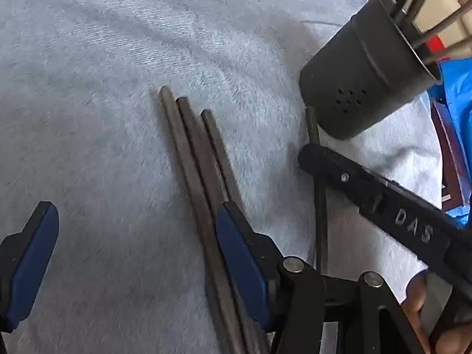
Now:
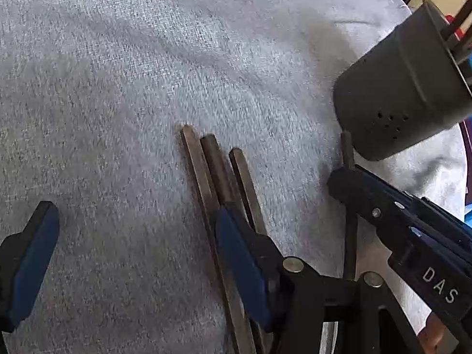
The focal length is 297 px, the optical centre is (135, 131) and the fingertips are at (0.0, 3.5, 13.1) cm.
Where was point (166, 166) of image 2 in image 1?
[146, 125]
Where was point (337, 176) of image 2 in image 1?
[305, 151]
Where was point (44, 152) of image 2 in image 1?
[43, 107]
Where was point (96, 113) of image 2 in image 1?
[87, 80]
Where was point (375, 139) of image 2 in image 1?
[340, 116]
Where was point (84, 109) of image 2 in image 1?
[77, 76]
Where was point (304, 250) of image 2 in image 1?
[274, 208]
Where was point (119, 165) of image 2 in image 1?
[106, 122]
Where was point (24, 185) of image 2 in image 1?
[24, 135]
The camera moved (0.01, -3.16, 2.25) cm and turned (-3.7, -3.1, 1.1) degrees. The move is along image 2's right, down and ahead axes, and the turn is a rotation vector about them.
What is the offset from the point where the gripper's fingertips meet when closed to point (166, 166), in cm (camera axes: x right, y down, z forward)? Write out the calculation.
Match in image 1: (146, 125)
Lens distortion: small
With the camera's turn undone = (146, 125) rotated by (3.7, 3.1, -1.1) degrees = (162, 105)
Parallax in y = 105 − 166 = -61 px
Pixels from centre = 105 − 131 = -26 px
Depth = (focal length × move down − pixels from centre × move ahead) / parallax = (297 × (-3.16) − (-26) × 2.25) / (-61) = (-938.52 − (-58.5)) / (-61) = -880.02 / (-61) = 14.4 cm
Right of the camera = (x − centre x) × depth / focal length = (166 − 135) × 14.4 / 297 = 1.5 cm
Down from the camera = (y − centre y) × depth / focal length = (166 − 131) × 14.4 / 297 = 1.7 cm
From the fingertips = (right, down, depth) − fingertips = (1.5, 1.7, 14.4) − (0.0, 3.5, 13.1) = (1.5, -1.8, 1.3) cm
If I closed now, would that point be between the fingertips? no
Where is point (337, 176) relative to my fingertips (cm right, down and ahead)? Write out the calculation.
Match in image 1: (305, 151)
Lens distortion: too large to triangulate
Depth by eye ≈ 14.0 cm
Right of the camera ≈ 11.6 cm
Down from the camera ≈ 2.6 cm
From the fingertips = (right, down, depth) − fingertips = (11.6, 2.6, 14.0) − (0.0, 3.5, 13.1) = (11.6, -0.9, 0.9) cm
If I closed now, would that point be between the fingertips? no
